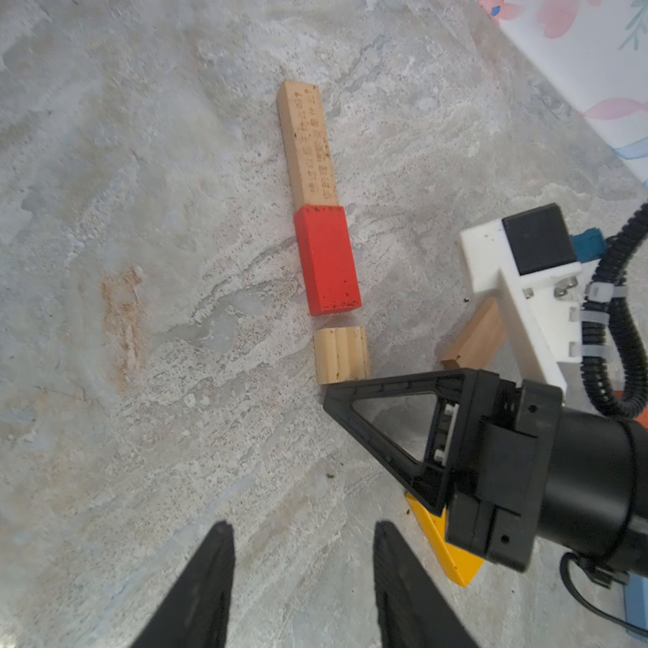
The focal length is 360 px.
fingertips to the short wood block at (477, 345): 20 centimeters
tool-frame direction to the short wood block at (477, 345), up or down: Down
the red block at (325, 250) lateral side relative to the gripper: Right
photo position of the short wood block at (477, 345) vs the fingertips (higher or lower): Higher
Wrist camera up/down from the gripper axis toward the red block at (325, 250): Up
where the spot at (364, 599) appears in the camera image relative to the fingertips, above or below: Below
